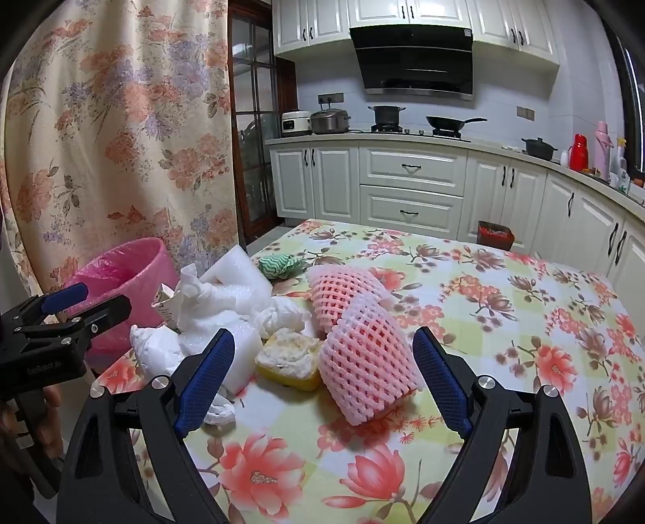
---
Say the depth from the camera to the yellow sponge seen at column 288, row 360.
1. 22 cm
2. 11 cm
1. 22 cm
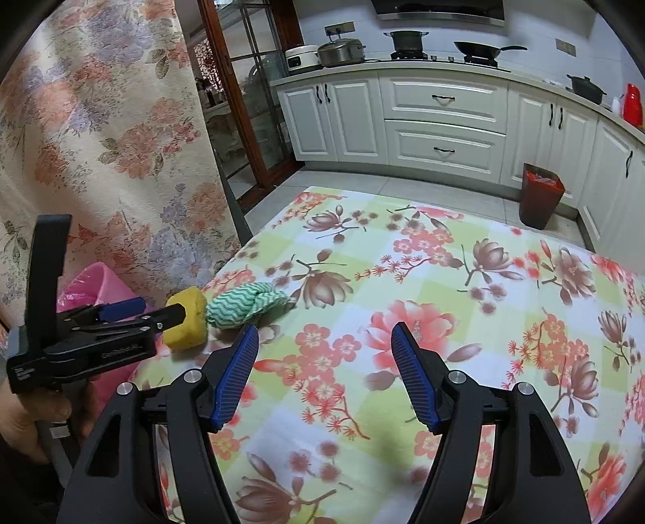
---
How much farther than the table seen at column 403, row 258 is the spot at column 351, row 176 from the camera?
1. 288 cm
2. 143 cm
2. 143 cm
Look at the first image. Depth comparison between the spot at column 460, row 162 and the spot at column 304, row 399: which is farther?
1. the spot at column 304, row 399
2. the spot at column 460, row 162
2. the spot at column 460, row 162
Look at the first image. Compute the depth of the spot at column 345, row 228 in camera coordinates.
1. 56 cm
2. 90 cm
1. 56 cm
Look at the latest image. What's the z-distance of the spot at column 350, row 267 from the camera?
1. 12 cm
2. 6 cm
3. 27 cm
3. 27 cm
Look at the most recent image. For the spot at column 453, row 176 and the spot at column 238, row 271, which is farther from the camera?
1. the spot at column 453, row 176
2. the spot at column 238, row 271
1. the spot at column 453, row 176
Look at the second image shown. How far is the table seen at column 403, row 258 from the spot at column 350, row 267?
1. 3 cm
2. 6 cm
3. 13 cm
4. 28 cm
2. 6 cm
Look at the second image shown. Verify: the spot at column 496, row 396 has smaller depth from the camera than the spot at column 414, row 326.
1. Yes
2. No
1. Yes
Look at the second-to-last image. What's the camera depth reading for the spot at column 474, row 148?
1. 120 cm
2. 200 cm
1. 120 cm
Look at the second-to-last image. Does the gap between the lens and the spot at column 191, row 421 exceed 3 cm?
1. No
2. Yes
2. Yes
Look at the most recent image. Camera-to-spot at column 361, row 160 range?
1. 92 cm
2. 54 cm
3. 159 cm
3. 159 cm
